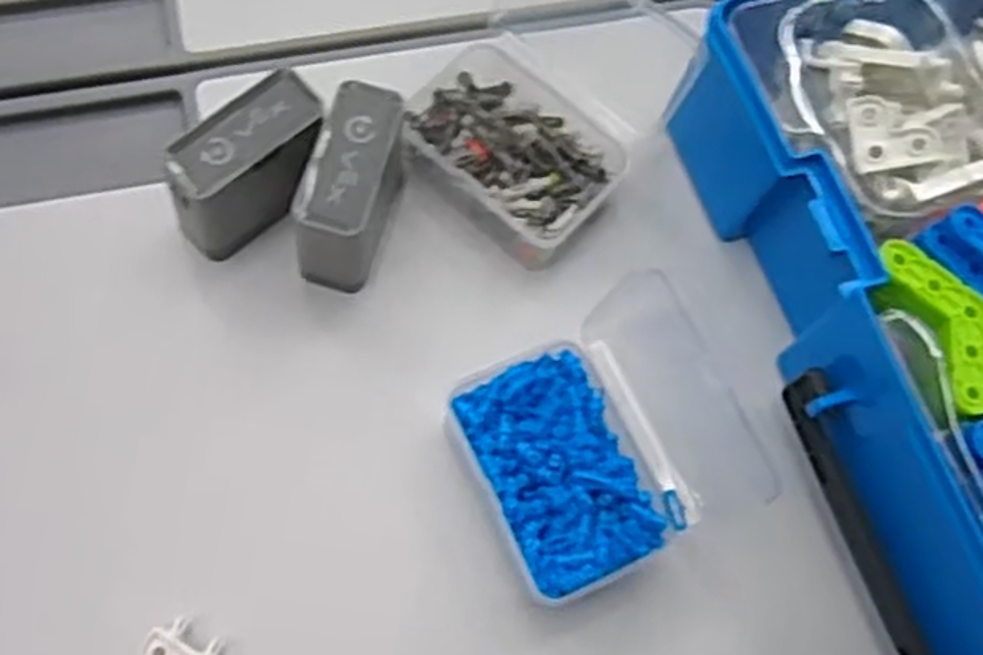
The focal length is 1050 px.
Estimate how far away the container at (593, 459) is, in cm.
34.1
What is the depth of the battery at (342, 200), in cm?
36.0
